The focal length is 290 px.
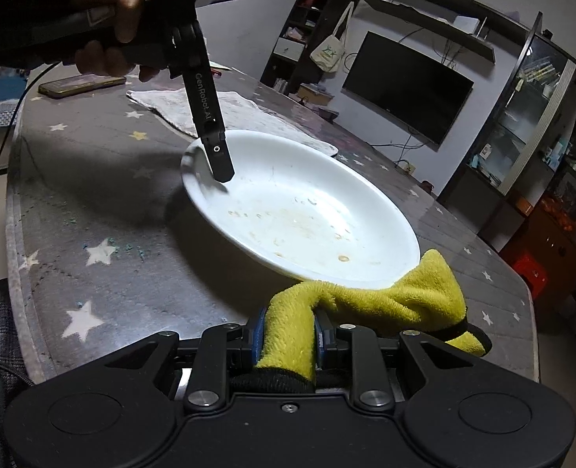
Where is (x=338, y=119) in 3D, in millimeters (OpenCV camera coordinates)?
(470, -1085, 2596)

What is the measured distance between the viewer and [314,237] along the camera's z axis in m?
0.263

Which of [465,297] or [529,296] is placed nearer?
[465,297]

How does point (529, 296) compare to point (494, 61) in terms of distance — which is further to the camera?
point (494, 61)

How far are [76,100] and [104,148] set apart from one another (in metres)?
0.172

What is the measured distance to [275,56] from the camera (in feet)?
8.133

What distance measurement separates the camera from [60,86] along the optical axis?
1.024ft

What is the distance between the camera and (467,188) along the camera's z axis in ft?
6.108

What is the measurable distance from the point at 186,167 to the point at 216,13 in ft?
7.678

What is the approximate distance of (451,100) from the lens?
73.18 inches

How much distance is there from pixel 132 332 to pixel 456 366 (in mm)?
148

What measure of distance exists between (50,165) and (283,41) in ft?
9.131

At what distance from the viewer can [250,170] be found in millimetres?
299

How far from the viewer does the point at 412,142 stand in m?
2.190

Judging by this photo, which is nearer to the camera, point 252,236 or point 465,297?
point 252,236

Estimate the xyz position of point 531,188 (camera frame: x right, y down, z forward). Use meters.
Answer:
(1.740, -0.335, 1.543)

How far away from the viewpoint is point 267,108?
604mm

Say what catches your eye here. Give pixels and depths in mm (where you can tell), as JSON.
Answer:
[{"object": "yellow cloth", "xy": [388, 294]}, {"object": "phone", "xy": [80, 84], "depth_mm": 338}]
